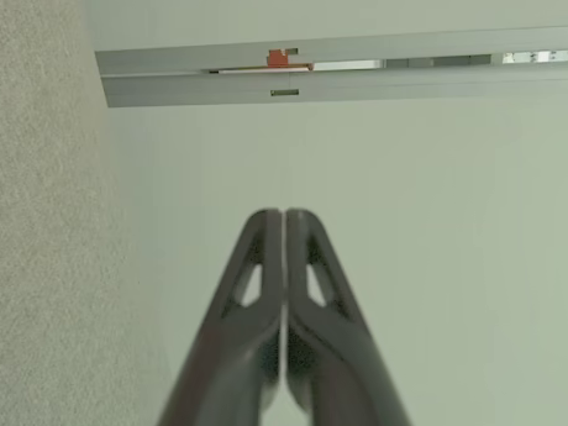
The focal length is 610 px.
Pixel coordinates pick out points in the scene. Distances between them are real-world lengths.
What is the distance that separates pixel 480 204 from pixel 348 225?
0.18 meters

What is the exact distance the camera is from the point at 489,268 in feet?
2.94

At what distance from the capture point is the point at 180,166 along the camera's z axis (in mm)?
816

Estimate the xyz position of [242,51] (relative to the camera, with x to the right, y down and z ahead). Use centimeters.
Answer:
(-5.0, -19.7, 72.4)

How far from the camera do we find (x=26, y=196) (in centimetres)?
29.6

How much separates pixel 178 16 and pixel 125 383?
444 mm

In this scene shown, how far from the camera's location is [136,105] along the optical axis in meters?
0.77

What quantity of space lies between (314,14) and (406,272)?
408 millimetres

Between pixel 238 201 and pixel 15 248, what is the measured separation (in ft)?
1.84

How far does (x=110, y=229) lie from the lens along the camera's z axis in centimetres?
41.8

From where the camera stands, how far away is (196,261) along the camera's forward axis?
0.91m

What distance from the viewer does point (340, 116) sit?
0.77 m

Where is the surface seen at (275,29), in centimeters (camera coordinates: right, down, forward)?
(-1.0, -21.9, 70.8)

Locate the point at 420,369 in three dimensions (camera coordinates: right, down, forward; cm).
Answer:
(22.6, 25.9, 101.7)

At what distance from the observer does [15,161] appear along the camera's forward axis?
284mm

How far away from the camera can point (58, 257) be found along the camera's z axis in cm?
33.1
